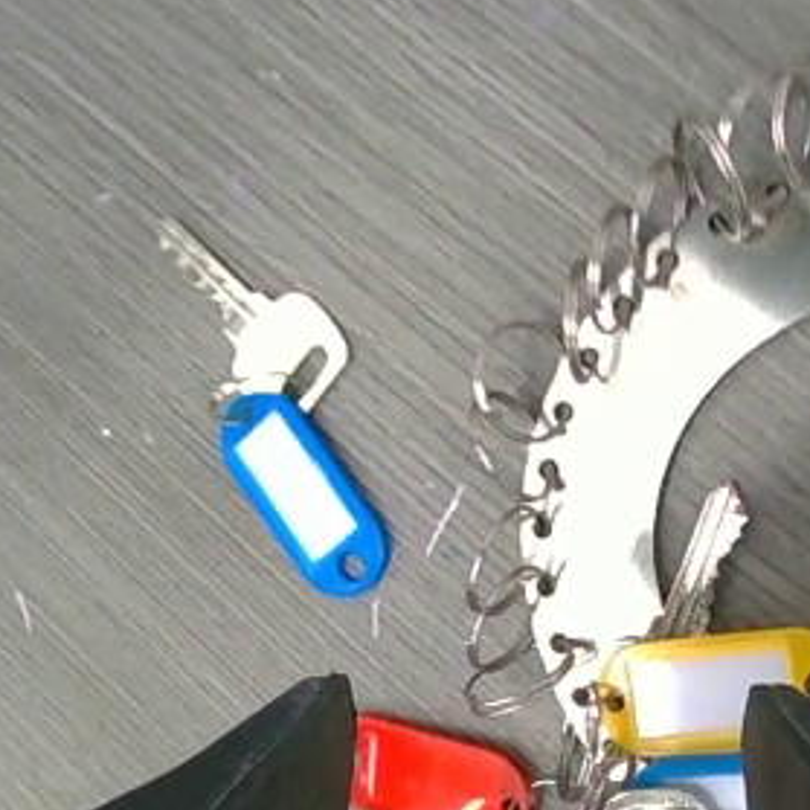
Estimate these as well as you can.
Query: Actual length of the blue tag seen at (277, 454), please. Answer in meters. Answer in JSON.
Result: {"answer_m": 0.049}
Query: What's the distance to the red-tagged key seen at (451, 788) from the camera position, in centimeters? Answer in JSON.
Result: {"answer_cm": 23.6}
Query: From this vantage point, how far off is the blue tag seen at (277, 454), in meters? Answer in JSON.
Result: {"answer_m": 0.238}
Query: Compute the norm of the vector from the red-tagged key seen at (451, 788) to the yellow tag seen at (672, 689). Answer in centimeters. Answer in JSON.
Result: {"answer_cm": 5.5}
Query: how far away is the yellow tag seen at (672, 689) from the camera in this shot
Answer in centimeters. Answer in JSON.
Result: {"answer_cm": 21.0}
